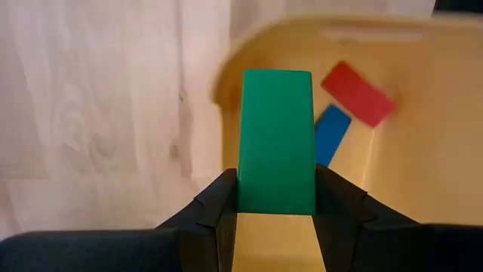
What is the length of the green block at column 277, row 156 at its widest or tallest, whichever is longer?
About 5.7 centimetres.
